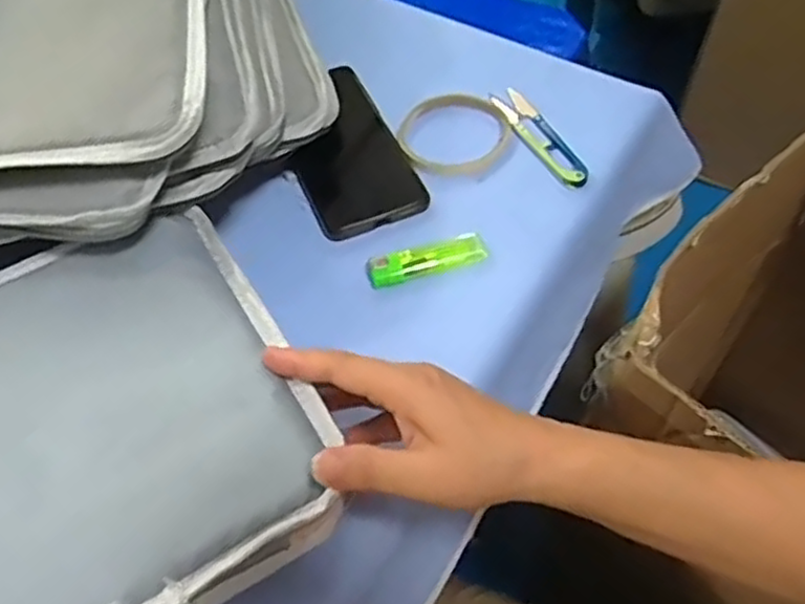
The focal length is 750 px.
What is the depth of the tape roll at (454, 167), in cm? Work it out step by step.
Opposite edges: (396, 135), (512, 134)
Actual size ≈ 9.0 cm
Size in pixels = sqrt((512 - 396)^2 + (135 - 134)^2) = 116 px
Depth = focal length * actual size / size in pixels = 750 * 9.0 / 116 = 58.2 cm
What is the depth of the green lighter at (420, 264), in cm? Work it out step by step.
Opposite edges: (367, 275), (485, 244)
Actual size ≈ 8.3 cm
Size in pixels = sqrt((485 - 367)^2 + (275 - 244)^2) = 122 px
Depth = focal length * actual size / size in pixels = 750 * 8.3 / 122 = 51.0 cm
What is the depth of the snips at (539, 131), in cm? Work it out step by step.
Opposite edges: (494, 95), (582, 187)
Actual size ≈ 9.8 cm
Size in pixels = sqrt((582 - 494)^2 + (187 - 95)^2) = 127 px
Depth = focal length * actual size / size in pixels = 750 * 9.8 / 127 = 57.9 cm
